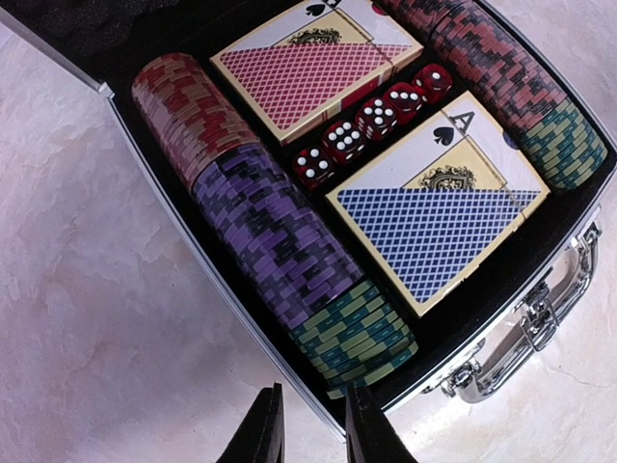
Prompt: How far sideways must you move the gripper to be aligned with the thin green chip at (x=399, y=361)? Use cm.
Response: Right 3.1 centimeters.

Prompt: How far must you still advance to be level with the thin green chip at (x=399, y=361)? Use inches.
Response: 0.7 inches.

